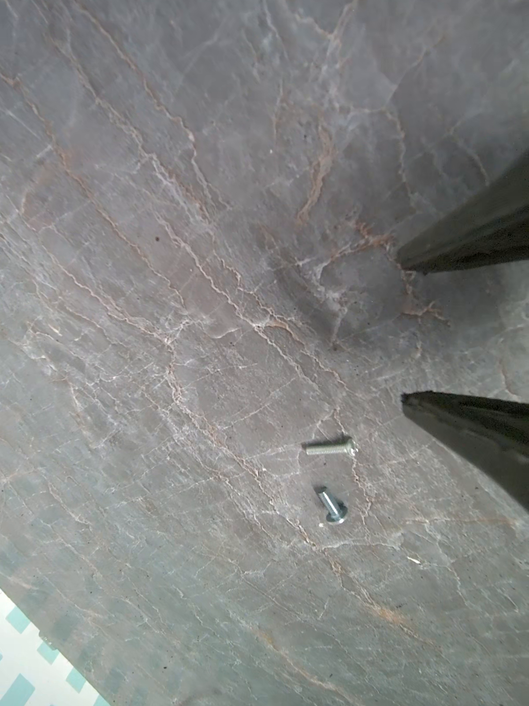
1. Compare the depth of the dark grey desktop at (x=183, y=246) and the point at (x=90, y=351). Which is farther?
point at (x=90, y=351)
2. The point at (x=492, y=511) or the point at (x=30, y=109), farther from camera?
point at (x=492, y=511)
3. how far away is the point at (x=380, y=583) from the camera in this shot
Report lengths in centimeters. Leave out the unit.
18.4
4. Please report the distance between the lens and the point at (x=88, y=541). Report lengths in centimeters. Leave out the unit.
24.6
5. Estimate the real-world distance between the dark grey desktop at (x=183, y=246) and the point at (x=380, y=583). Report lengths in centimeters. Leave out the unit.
21.2
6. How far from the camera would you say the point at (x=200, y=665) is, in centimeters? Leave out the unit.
29.1
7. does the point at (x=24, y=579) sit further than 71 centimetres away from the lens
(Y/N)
N.
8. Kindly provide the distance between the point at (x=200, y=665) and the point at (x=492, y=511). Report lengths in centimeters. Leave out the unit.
30.1
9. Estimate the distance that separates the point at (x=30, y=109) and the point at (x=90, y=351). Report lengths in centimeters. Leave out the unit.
11.0
